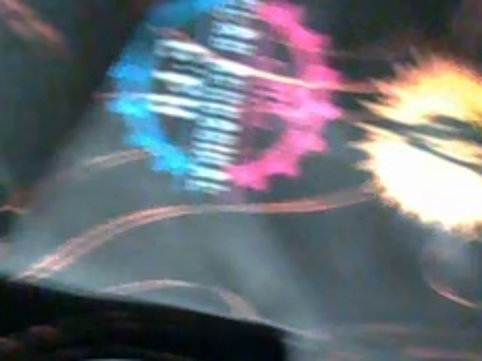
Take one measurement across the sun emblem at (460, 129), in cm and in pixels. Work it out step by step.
True span ≈ 4.0 cm
Endpoints: (449, 229), (468, 66)
Apparent span = sqrt((468 - 449)^2 + (229 - 66)^2) = 164 px
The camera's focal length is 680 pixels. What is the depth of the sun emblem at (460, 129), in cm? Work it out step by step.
Depth = focal length * true span / apparent span = 680 * 4.0 / 164 = 16.6 cm
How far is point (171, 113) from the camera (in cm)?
15.4
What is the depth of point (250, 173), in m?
0.162
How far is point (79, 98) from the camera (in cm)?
15.1
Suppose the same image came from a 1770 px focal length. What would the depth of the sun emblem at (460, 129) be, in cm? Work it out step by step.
Depth = focal length * true span / apparent span = 1770 * 4.0 / 164 = 43.2 cm
